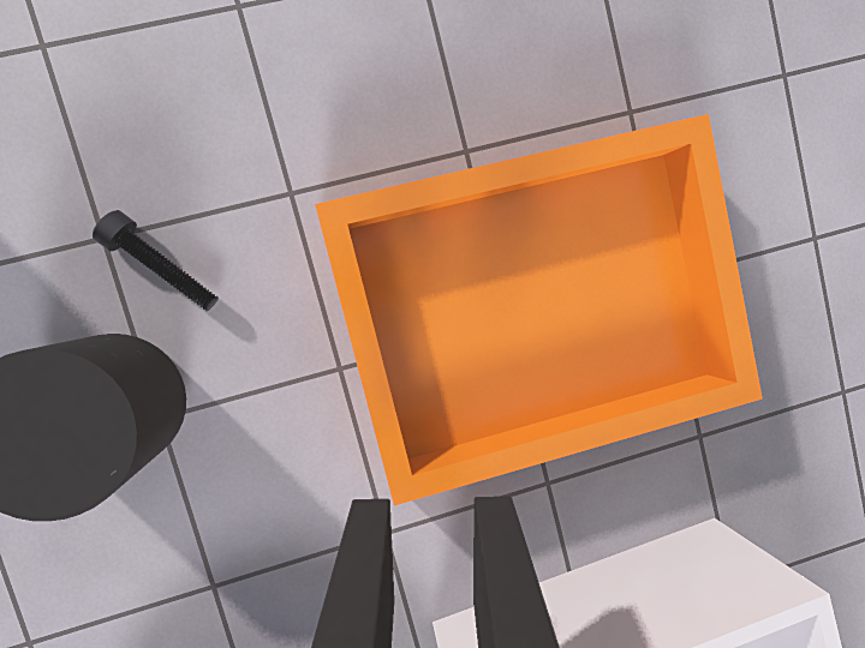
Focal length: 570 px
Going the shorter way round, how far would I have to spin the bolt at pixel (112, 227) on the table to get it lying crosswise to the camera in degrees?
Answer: 39°
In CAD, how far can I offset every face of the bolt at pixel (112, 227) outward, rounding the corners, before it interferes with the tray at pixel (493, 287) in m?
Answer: 0.024 meters
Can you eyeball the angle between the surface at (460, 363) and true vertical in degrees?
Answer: 90°
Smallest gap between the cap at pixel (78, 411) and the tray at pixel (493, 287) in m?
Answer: 0.036 meters
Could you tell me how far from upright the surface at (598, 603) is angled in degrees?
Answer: 0°
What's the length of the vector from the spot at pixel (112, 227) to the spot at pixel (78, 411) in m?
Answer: 0.037 meters
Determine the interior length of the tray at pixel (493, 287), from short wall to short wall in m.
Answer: 0.071 meters
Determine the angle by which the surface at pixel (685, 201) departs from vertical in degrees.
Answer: 0°
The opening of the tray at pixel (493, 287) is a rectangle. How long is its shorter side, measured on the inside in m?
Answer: 0.050 meters
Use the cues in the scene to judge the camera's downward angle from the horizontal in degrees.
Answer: 82°
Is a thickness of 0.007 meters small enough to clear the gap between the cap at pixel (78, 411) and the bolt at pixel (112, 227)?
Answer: Yes
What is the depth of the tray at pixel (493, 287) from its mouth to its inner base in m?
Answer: 0.011 meters
